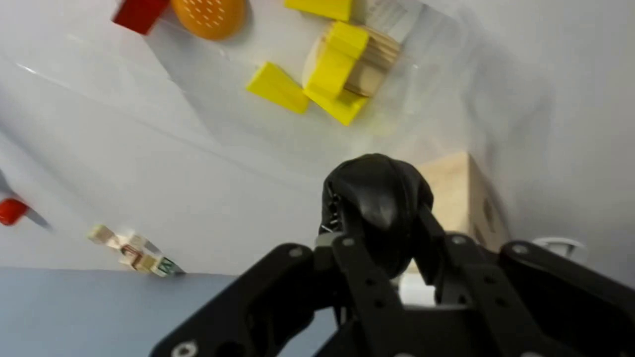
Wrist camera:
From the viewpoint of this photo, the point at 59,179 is 0.698 metres away.
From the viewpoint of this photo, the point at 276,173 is 0.516 metres away.
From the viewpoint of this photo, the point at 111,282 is 0.965 metres away.
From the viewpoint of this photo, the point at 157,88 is 0.451 metres away.
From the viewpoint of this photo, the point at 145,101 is 0.474 metres away.
